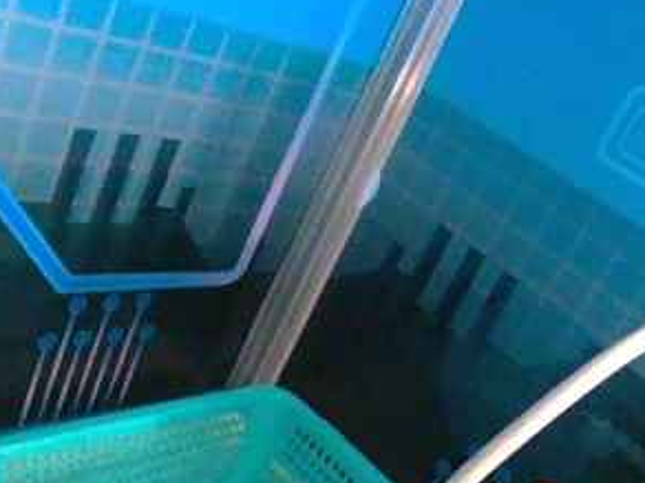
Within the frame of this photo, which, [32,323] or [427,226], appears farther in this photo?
[427,226]

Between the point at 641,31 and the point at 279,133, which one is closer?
the point at 641,31

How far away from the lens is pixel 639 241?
736 mm

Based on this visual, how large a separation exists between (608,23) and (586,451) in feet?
1.263

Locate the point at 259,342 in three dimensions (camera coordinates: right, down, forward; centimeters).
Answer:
(-7.1, 11.7, 98.6)

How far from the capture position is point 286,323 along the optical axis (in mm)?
971

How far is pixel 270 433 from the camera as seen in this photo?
82.7cm

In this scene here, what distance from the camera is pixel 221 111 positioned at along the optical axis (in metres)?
0.777

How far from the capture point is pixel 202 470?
798 mm

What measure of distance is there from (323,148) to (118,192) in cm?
23.5

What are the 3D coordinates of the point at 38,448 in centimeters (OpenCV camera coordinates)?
(-20.8, 15.3, 63.6)

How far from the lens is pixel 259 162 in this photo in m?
0.843

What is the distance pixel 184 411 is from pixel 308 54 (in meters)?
0.342

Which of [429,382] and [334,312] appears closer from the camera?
[429,382]

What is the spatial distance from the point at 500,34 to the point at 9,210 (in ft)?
1.527

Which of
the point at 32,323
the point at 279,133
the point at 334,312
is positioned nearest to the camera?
the point at 32,323

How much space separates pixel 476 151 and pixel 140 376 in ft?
1.355

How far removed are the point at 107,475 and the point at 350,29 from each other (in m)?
0.456

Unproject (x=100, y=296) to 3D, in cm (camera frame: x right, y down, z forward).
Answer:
(-20.2, 5.1, 79.9)

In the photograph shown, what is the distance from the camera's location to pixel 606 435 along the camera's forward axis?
0.755 meters

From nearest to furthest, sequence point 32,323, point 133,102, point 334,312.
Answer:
1. point 133,102
2. point 32,323
3. point 334,312

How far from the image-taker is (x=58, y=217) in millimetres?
718

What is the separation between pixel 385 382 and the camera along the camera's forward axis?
2.995 ft
